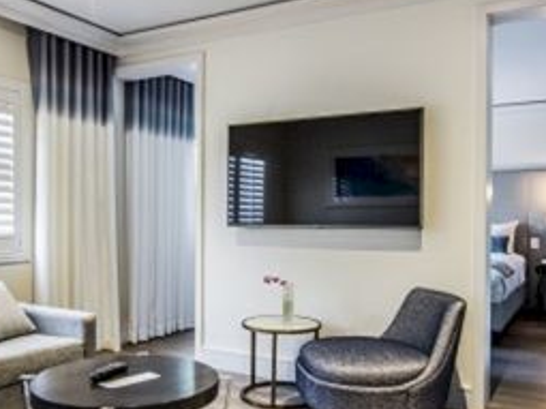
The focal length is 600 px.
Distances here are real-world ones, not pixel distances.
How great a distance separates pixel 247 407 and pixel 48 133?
2.45 m

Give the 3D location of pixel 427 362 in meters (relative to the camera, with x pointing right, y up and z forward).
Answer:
(0.79, -0.83, 3.21)

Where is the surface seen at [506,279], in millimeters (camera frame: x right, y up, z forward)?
(2167, -721, 5929)

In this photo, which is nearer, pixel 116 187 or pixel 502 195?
pixel 116 187

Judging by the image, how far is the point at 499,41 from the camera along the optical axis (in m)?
5.41

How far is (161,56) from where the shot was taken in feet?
15.9

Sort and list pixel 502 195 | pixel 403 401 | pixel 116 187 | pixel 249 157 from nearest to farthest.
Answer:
pixel 403 401
pixel 249 157
pixel 116 187
pixel 502 195

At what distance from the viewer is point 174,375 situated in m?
2.56

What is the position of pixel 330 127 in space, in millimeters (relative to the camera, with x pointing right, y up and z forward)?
(370, 522, 4183)

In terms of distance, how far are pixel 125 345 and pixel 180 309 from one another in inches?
35.3

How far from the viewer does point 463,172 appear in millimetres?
3852

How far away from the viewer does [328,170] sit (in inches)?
165

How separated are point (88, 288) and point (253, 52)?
7.42 feet

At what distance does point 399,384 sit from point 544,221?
5532 millimetres

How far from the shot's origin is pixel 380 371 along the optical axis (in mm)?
3100

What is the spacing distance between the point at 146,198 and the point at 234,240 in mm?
1366

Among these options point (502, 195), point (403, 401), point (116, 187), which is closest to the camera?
point (403, 401)

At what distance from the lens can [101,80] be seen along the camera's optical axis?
4.90m

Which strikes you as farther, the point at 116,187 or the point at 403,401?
the point at 116,187

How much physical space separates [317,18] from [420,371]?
2.48 m

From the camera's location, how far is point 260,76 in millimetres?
4504

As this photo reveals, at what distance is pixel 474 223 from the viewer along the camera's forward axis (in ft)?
12.5

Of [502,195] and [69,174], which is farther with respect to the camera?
[502,195]
